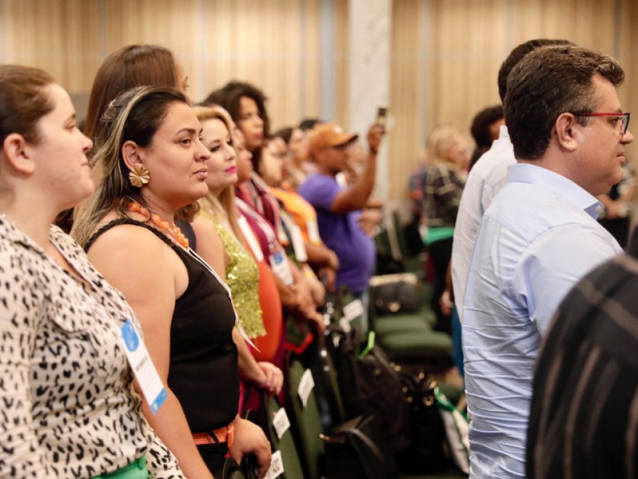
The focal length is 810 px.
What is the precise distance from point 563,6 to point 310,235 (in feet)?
23.8

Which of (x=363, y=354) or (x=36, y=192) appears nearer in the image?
(x=36, y=192)

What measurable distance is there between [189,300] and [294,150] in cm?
501

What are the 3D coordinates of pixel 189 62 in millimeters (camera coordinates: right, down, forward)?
(-1611, -2199, 10133)

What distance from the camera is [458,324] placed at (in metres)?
3.56

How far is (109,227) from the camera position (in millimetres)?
1738

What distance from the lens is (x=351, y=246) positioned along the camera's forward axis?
4930mm

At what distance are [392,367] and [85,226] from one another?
1.95m

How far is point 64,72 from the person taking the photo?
10.1 metres

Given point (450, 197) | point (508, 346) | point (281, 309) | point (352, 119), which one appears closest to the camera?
point (508, 346)

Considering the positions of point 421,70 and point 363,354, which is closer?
point 363,354

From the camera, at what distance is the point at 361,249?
4.95 meters

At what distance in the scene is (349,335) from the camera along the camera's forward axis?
11.2 ft

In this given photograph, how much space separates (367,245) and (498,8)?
6.40 metres

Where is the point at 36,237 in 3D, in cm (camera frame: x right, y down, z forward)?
(-46, 0, 131)

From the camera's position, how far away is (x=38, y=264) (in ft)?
4.13

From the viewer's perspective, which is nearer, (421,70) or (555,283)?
(555,283)

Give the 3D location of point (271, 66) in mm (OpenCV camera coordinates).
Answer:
(-604, -2193, 10336)

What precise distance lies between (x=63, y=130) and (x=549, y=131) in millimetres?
987

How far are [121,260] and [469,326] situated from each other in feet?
2.44

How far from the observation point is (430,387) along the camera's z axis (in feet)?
11.3

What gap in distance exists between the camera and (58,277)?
4.26 feet

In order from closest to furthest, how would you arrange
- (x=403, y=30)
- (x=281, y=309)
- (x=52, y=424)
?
1. (x=52, y=424)
2. (x=281, y=309)
3. (x=403, y=30)
